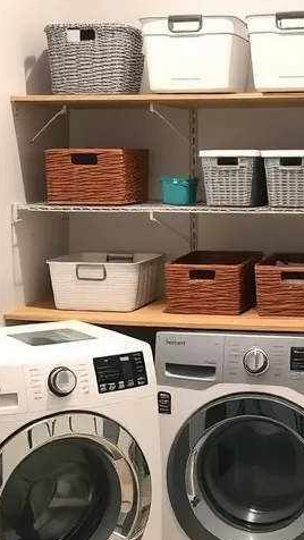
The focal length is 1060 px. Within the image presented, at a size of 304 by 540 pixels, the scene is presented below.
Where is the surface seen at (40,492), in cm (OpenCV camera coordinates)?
(-30, 61, 292)

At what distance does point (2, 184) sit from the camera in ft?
11.5

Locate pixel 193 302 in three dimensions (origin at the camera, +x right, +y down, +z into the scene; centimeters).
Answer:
(13, 10, 336)

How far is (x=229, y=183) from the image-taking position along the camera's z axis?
3350 mm

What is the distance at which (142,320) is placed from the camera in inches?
131

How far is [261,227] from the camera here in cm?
374

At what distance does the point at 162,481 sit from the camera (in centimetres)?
320

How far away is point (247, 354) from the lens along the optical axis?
3.13m

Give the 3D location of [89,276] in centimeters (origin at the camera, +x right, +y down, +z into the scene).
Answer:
(-21, 2, 348)

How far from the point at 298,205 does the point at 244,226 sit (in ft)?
1.66

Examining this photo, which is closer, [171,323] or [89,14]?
[171,323]

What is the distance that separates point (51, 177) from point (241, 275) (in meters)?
0.72

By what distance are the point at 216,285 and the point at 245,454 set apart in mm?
530

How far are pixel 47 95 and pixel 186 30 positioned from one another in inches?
21.0

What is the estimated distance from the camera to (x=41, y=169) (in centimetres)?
383

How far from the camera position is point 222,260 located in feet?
11.7

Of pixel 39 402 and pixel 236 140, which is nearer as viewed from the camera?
pixel 39 402

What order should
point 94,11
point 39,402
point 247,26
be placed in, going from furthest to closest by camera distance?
point 94,11, point 247,26, point 39,402

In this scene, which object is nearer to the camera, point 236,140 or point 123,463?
point 123,463

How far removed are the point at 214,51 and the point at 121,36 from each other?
0.33 meters

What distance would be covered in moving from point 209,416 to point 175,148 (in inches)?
42.8

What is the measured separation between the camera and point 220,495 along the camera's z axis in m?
3.28

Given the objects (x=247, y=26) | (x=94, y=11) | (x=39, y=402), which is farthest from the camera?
(x=94, y=11)
